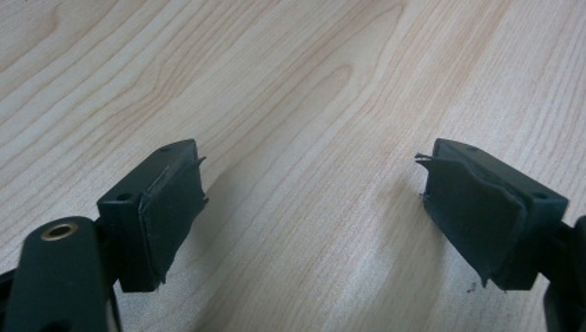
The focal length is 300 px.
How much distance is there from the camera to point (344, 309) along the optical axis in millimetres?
94

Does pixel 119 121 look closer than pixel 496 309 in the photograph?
No

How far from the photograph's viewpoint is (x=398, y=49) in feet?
0.442

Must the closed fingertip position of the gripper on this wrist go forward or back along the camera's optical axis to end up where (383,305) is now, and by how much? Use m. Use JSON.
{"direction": "back", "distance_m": 0.017}

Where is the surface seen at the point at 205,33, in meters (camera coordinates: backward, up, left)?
(-0.138, 0.061, 0.041)

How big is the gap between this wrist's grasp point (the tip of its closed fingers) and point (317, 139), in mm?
14

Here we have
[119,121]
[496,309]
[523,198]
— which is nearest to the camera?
[523,198]

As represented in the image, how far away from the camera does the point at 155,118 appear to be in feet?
0.394

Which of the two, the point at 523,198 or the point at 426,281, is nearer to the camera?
the point at 523,198

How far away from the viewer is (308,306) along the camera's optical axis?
94 millimetres

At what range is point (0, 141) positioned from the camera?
0.116 m

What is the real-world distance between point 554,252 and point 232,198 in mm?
89

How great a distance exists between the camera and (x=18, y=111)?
12.1 centimetres

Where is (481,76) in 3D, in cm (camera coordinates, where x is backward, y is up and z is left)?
(-12.9, 3.9, -8.2)

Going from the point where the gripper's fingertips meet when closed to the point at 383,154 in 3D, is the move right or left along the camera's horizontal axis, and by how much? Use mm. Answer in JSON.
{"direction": "right", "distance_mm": 25}

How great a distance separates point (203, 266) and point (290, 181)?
0.135ft

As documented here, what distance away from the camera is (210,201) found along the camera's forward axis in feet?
0.351

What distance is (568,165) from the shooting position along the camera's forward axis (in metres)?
0.114

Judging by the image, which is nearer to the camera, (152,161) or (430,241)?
(152,161)

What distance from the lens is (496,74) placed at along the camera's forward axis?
5.12 inches

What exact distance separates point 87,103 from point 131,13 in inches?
2.04

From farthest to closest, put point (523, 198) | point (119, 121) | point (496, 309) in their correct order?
point (119, 121)
point (496, 309)
point (523, 198)

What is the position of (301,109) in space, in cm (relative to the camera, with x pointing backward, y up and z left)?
(-12.2, 2.3, -0.4)

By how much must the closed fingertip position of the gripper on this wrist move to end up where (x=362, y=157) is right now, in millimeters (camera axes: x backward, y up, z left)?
(-2, 5, -17)

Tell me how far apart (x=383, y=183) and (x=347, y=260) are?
0.102 feet

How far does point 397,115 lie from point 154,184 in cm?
9.4

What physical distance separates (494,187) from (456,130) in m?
0.058
